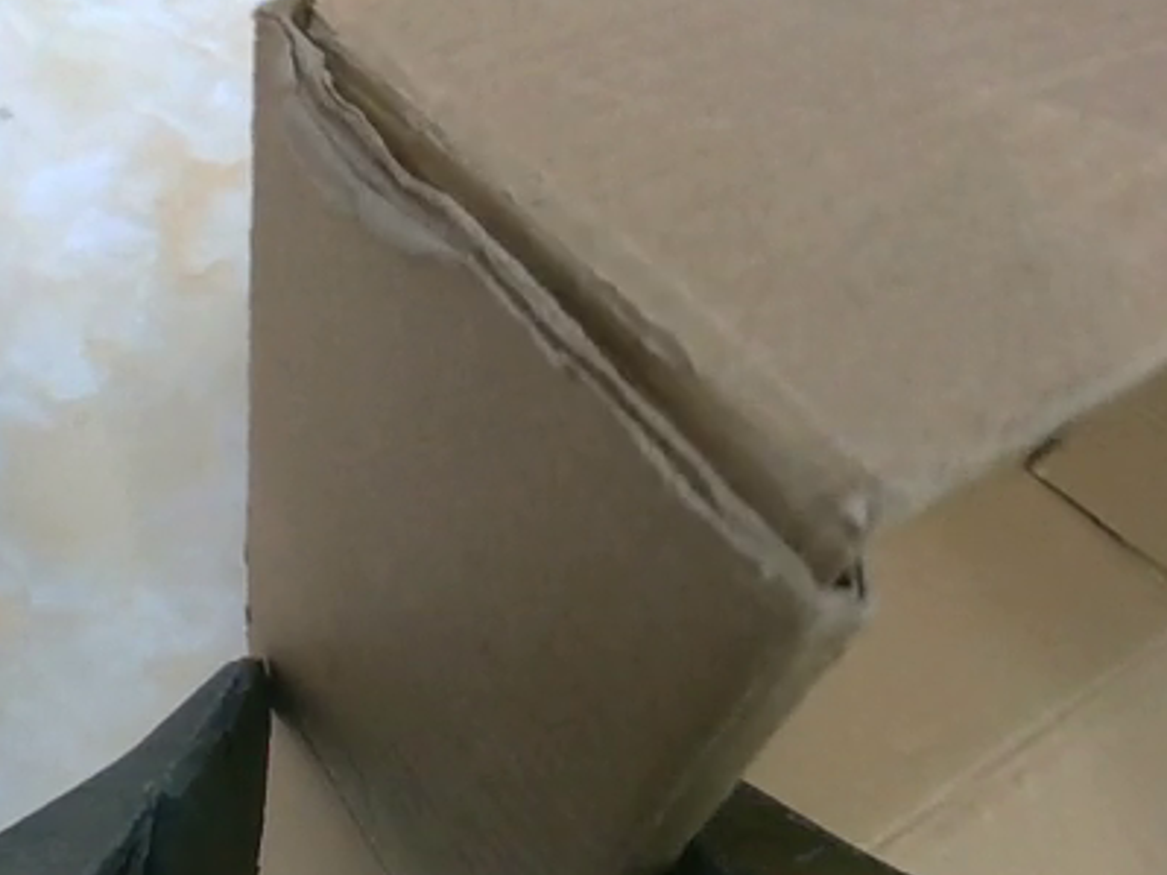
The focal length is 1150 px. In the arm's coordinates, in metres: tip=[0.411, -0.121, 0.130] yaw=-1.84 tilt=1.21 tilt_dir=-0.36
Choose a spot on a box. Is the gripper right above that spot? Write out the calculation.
Box: pixel (767, 294)
Going straight down, the gripper lands at: (428, 693)
Offset right in the picture ≈ 0.004 m
Offset up in the picture ≈ 0.011 m
Picture right, in the arm's axes = (cos(yaw), sin(yaw)) = (cos(-1.84), sin(-1.84)) = (-0.266, -0.964)
Picture up, in the arm's axes = (-sin(yaw), cos(yaw)) = (0.964, -0.266)
Move = offset right × picture right + offset up × picture up = 0.004 × (-0.266, -0.964) + 0.011 × (0.964, -0.266) = (0.010, -0.007) m
Target = tip + move = (0.411, -0.121) + (0.010, -0.007) = (0.421, -0.128) m
Length of the move = √(0.010² + (-0.007)²) = 0.012 m
Lined up (within 0.02 m)? 0.012 < 0.02, so yes
